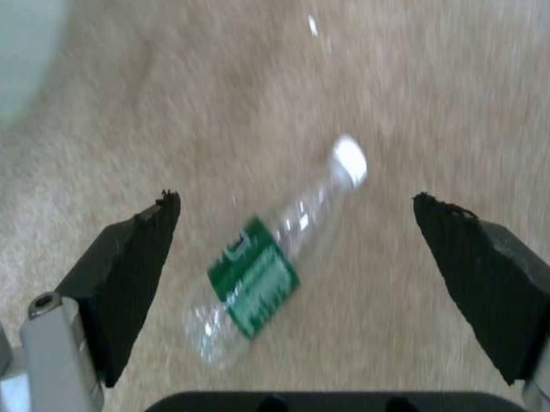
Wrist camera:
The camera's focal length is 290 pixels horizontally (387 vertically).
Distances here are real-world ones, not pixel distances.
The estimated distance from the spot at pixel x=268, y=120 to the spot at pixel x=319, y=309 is 6 inches.
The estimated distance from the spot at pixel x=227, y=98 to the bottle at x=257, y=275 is 6 inches.
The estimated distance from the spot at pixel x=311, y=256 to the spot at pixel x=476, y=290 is 7 inches.
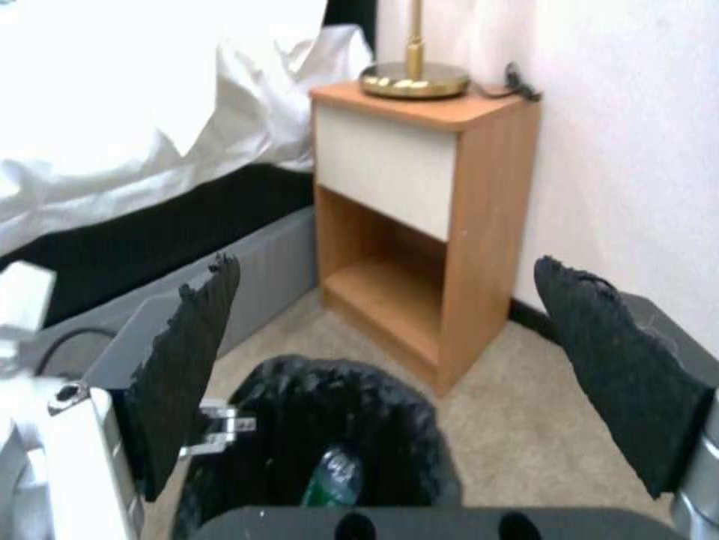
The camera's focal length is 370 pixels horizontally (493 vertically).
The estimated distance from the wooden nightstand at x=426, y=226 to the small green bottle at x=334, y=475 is 15 inches.
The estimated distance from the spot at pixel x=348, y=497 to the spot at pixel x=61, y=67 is 24 inches.
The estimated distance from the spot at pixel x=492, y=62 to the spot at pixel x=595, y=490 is 28 inches.
